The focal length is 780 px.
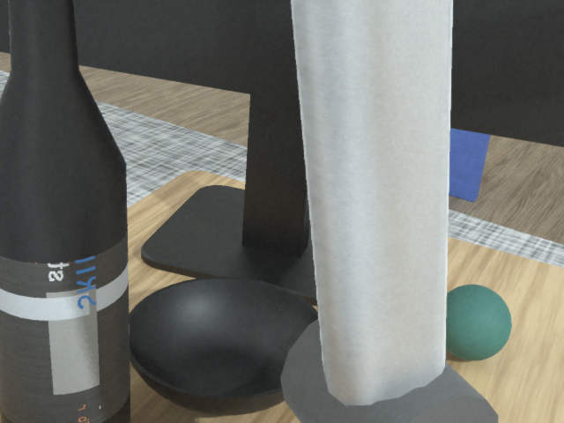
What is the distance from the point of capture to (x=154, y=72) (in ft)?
2.255

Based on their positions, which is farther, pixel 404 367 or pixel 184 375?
pixel 184 375

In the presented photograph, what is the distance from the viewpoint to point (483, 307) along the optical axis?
56.2cm

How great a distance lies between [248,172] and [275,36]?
0.120 m

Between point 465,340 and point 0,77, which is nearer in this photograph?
point 465,340

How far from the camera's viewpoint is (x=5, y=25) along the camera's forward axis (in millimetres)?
712

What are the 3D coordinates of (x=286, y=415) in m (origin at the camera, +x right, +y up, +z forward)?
(0.003, -0.136, 0.522)

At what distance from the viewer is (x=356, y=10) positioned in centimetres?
22.7

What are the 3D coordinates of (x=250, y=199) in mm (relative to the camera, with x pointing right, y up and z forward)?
(-27, 10, 681)

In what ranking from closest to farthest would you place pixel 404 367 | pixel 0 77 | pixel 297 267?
pixel 404 367, pixel 297 267, pixel 0 77

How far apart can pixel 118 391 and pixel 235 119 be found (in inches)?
95.57

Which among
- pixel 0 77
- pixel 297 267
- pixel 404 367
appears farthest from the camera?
pixel 0 77

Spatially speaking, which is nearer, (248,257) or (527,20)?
(527,20)

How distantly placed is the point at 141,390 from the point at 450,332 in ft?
0.734

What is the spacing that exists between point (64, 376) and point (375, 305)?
0.691 feet

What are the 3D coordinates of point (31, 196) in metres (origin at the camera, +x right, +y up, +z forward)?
(-0.119, 0.007, 0.371)

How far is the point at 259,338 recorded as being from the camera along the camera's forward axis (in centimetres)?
58.2

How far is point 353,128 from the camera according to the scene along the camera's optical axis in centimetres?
24.7

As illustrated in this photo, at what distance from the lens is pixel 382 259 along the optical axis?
0.893ft

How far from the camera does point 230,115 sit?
9.405ft

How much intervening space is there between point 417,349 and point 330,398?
0.161ft

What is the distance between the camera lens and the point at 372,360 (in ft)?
0.976

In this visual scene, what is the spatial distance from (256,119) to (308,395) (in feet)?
1.143
